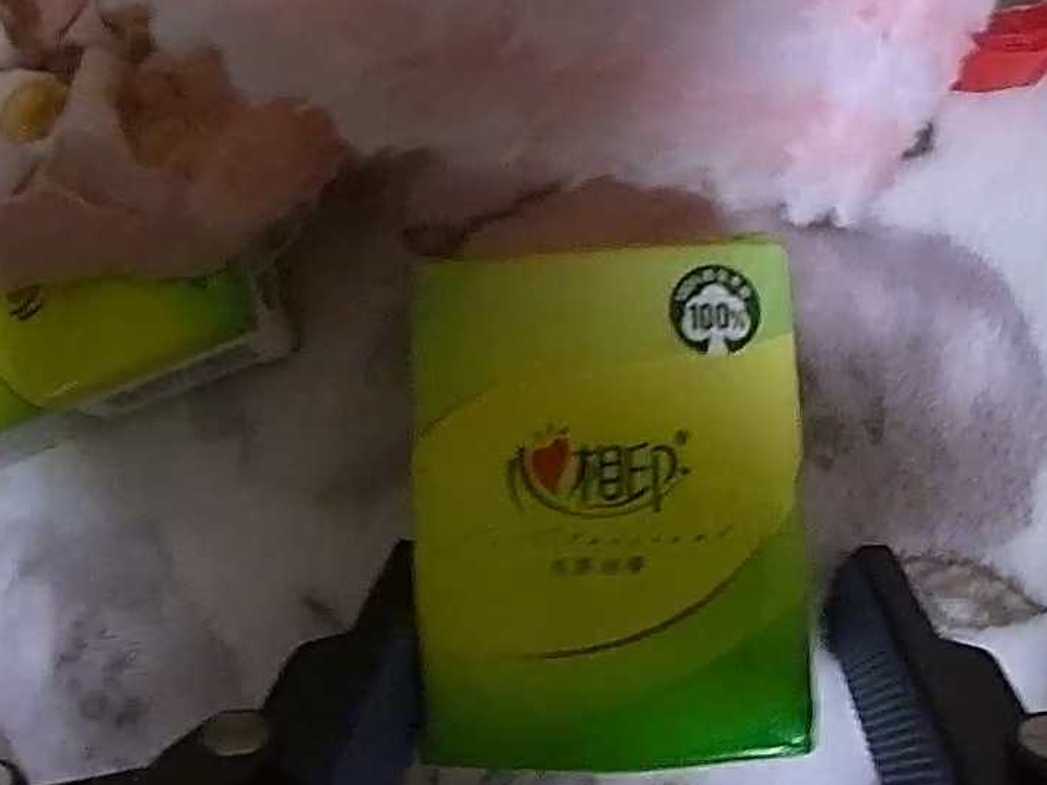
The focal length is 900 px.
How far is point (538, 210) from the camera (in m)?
0.133
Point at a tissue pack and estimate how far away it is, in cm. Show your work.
Position in the image: (609, 510)
Opposite edges: (596, 246), (622, 772)
Span in the image = sqrt((622 - 596)^2 + (772 - 246)^2) = 527 px
Physical span: about 6.3 cm
Depth = focal length * physical span / span in the image = 900 * 6.3 / 527 = 10.8 cm
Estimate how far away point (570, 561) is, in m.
0.101
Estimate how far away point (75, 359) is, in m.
0.109
